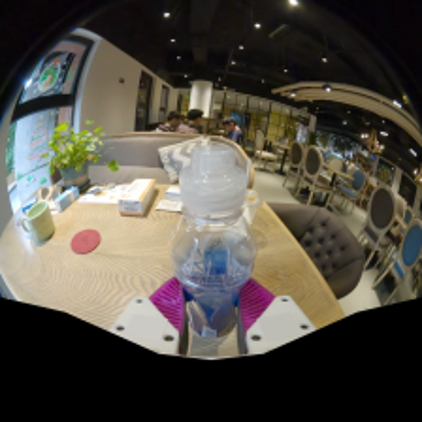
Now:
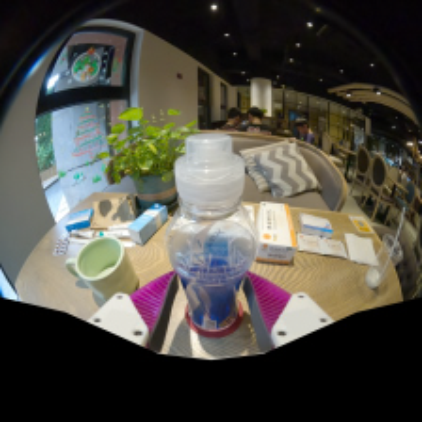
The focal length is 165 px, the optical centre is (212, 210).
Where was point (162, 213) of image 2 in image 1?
[75, 193]
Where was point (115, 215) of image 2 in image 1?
[50, 197]
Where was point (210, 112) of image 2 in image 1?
[148, 114]
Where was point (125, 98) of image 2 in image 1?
[70, 105]
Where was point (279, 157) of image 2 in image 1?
[191, 151]
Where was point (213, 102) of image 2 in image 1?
[153, 105]
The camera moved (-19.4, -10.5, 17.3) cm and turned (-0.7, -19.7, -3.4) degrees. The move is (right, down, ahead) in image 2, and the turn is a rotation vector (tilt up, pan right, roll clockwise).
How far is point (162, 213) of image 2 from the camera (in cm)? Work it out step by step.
In image 1: (75, 193)
Lens distortion: too large to triangulate
Depth by eye ≈ 41.1 cm
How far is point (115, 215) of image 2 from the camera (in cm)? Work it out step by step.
In image 1: (50, 197)
Lens distortion: too large to triangulate
Depth by eye ≈ 42.4 cm
